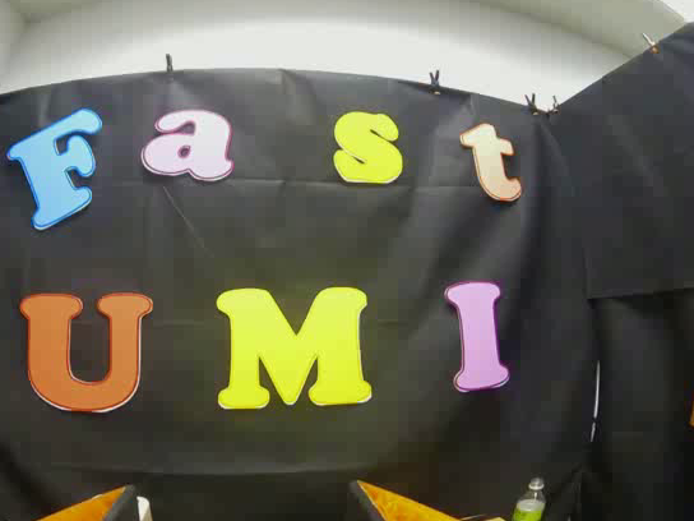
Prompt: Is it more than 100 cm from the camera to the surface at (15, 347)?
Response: No

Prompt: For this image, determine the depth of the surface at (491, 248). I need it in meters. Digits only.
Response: 1.007

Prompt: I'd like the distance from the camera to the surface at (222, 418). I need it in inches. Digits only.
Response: 29.0

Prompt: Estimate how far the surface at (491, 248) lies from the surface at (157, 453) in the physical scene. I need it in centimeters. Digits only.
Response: 95.4

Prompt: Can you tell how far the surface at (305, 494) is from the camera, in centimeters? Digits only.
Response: 73.0

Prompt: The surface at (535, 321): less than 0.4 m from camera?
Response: No

